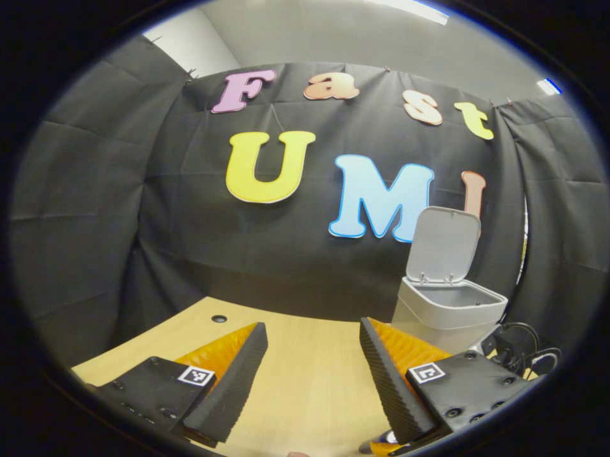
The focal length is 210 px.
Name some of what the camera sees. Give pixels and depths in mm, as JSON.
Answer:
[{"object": "bin", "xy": [445, 308], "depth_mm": 262}]

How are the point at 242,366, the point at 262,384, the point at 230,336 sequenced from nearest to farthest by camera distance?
the point at 242,366, the point at 230,336, the point at 262,384

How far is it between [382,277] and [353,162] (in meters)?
0.49

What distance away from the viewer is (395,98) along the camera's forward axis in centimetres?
67.3

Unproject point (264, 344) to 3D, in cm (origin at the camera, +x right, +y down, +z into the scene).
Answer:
(-3.2, 10.2, 13.2)

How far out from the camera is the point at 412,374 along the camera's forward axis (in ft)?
0.18

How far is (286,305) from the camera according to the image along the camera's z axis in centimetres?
74.8

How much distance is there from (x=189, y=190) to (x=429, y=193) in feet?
3.22

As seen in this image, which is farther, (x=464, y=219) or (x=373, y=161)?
(x=373, y=161)

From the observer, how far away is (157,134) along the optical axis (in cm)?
78.4

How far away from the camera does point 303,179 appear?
2.372 feet

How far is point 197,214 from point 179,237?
15.4 cm

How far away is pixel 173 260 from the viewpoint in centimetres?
78.6

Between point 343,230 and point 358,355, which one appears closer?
point 358,355

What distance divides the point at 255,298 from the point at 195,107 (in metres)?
1.12

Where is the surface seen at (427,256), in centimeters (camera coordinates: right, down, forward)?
(32.1, 8.0, 46.1)

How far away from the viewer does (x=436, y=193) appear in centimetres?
65.9

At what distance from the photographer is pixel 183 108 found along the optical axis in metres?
0.78
